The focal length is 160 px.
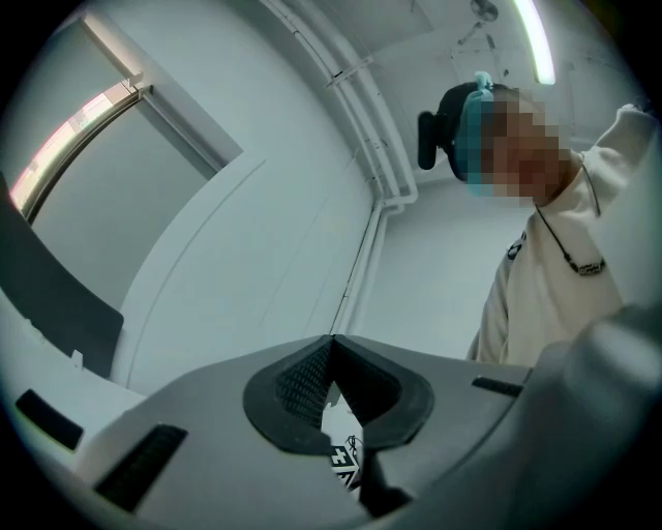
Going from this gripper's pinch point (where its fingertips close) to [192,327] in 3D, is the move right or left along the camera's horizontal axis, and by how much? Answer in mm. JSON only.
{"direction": "left", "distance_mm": 532}

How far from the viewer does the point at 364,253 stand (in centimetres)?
143.7

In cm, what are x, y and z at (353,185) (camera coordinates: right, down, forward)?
(20.3, -72.2, 141.3)

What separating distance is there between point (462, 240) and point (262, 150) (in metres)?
1.75

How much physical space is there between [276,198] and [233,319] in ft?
2.05

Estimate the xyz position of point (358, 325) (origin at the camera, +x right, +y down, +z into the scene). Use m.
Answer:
(0.218, 0.541, 1.228)

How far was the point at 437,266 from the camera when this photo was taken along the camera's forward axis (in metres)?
1.25

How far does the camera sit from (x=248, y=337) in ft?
2.06

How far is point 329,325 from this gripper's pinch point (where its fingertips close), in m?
1.06

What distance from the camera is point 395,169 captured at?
1.61m

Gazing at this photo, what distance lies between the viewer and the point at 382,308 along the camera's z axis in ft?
4.23

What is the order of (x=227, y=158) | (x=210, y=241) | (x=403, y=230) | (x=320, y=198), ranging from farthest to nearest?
(x=403, y=230) > (x=320, y=198) > (x=227, y=158) > (x=210, y=241)

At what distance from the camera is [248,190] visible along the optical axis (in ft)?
2.09

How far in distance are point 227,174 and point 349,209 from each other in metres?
1.01

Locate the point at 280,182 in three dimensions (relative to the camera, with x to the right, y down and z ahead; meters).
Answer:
(-0.282, -0.428, 0.783)

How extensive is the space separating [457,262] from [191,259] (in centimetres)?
176.8

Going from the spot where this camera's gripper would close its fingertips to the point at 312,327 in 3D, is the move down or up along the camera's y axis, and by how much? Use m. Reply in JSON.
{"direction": "down", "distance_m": 0.381}

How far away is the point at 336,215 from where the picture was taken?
1.20 meters

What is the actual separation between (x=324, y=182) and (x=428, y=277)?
1171mm

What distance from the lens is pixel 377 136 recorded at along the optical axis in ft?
3.93

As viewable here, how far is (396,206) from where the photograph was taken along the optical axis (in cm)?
181.1

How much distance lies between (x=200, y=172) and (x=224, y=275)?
1.809 feet

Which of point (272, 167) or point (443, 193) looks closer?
point (272, 167)

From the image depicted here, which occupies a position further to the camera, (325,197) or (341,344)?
(325,197)

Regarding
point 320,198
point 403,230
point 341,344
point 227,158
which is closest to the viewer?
point 341,344

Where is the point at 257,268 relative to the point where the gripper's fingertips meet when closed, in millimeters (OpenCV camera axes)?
(-356, -15, 572)

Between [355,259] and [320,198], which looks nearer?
[320,198]
